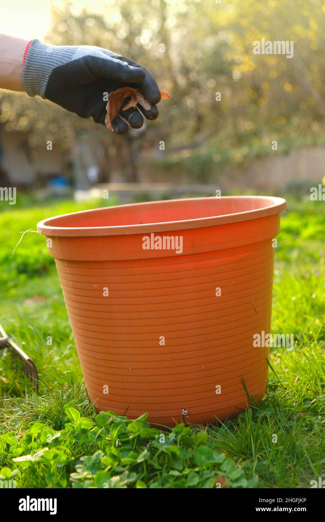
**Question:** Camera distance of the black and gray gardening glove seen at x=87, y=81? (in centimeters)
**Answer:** Estimated at 105.3cm.

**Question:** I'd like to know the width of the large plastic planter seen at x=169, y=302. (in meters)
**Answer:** 0.309m, roughly.

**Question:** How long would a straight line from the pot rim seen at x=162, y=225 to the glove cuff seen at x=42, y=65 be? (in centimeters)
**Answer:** Estimated: 32.1cm.

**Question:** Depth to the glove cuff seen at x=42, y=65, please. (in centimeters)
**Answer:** About 104.9cm from the camera.

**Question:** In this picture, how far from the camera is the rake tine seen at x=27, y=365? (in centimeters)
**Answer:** About 120.4cm from the camera.

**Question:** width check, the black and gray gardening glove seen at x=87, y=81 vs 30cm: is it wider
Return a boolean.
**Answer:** false

